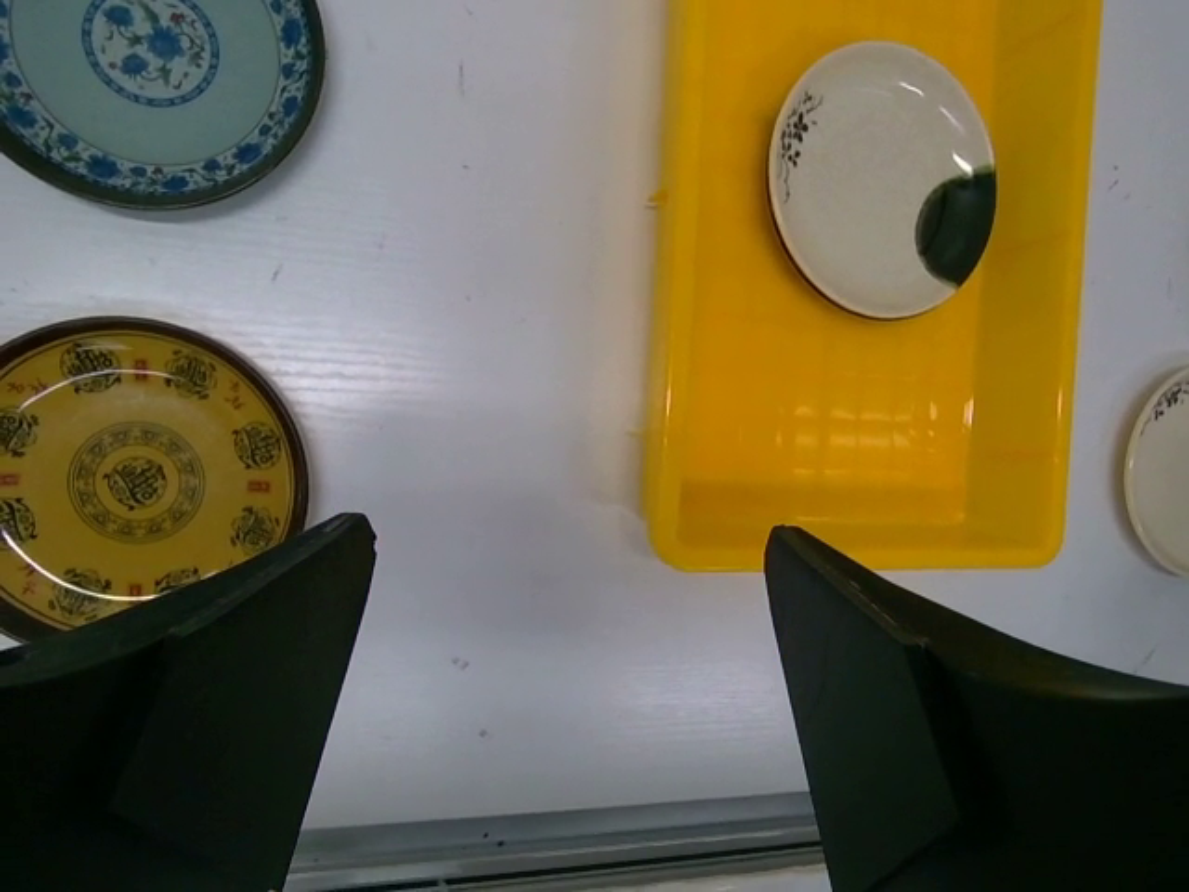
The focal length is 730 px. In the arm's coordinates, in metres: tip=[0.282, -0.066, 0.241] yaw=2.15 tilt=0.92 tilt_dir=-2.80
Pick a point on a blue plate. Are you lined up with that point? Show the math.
Blue plate: pixel (138, 103)
Spot straight below the gripper: (448, 482)
Error right in the image ≈ -0.138 m
Error up in the image ≈ 0.169 m
Image right, in the arm's axes = (cos(yaw), sin(yaw)) = (cos(2.15), sin(2.15)) = (-0.547, 0.837)
Image up, in the arm's axes = (-sin(yaw), cos(yaw)) = (-0.837, -0.547)
Move = error right × image right + error up × image up = -0.138 × (-0.547, 0.837) + 0.169 × (-0.837, -0.547) = (-0.066, -0.208) m
New position = tip + move = (0.282, -0.066) + (-0.066, -0.208) = (0.216, -0.274) m
Distance to move = √((-0.066)² + (-0.208)²) = 0.218 m
Lined up (within 0.02 m)? 0.218 ≥ 0.02, so no
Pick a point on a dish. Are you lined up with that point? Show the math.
Dish: pixel (881, 162)
Spot straight below the gripper: (448, 482)
Error right in the image ≈ 0.241 m
Error up in the image ≈ 0.184 m
Image right, in the arm's axes = (cos(yaw), sin(yaw)) = (cos(2.15), sin(2.15)) = (-0.547, 0.837)
Image up, in the arm's axes = (-sin(yaw), cos(yaw)) = (-0.837, -0.547)
Move = error right × image right + error up × image up = 0.241 × (-0.547, 0.837) + 0.184 × (-0.837, -0.547) = (-0.286, 0.101) m
New position = tip + move = (0.282, -0.066) + (-0.286, 0.101) = (-0.004, 0.035) m
Distance to move = √((-0.286)² + 0.101²) = 0.303 m
Lined up (within 0.02 m)? 0.303 ≥ 0.02, so no
